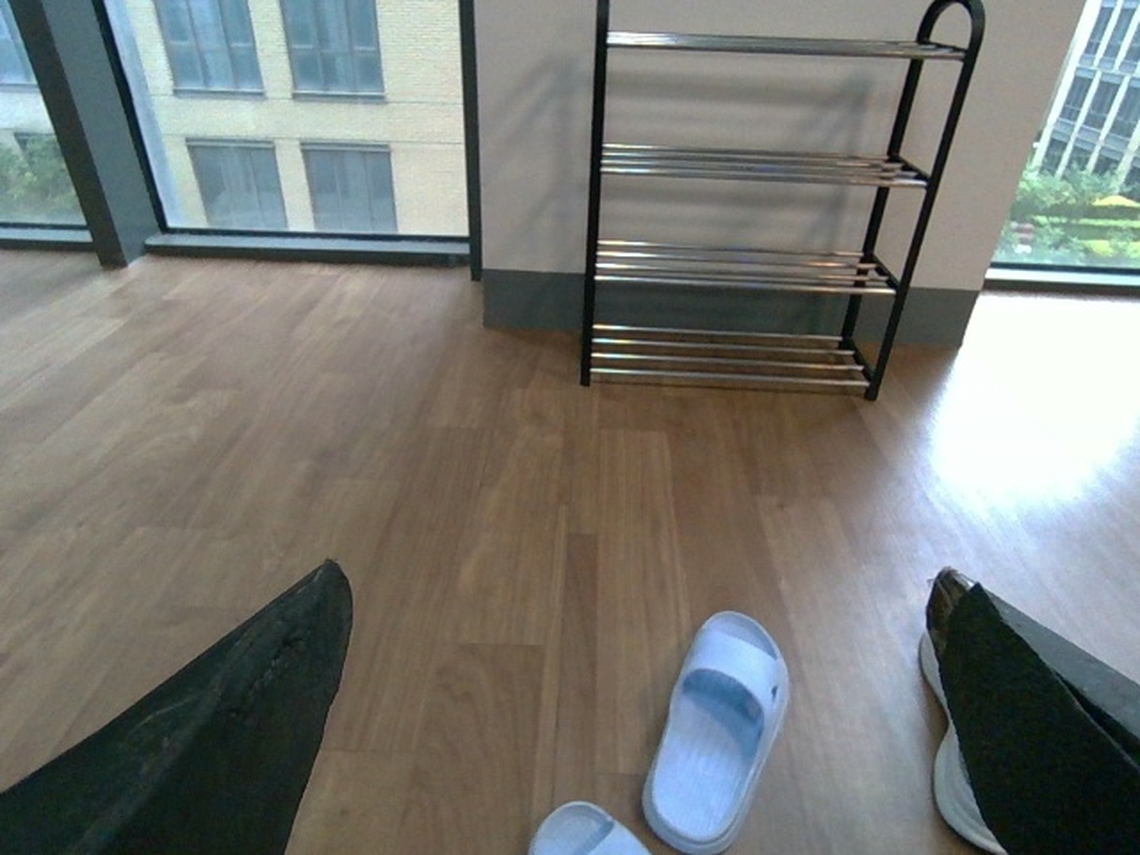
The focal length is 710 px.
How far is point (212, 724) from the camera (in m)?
0.07
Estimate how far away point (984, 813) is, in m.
0.08
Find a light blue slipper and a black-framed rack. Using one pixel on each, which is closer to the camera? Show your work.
Light blue slipper: pixel (731, 693), depth ≈ 63.3 cm
Black-framed rack: pixel (651, 355), depth ≈ 129.6 cm
Compare the depths: 63.3 < 129.6
Answer: light blue slipper
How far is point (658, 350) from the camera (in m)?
1.32
